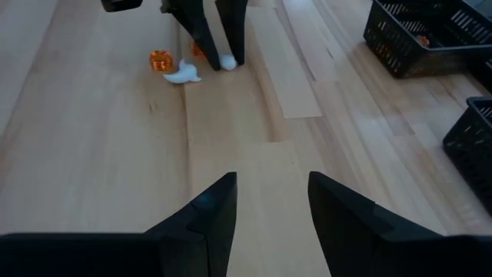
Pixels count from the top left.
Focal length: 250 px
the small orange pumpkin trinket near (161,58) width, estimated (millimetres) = 23
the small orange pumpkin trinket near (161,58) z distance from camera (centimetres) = 26
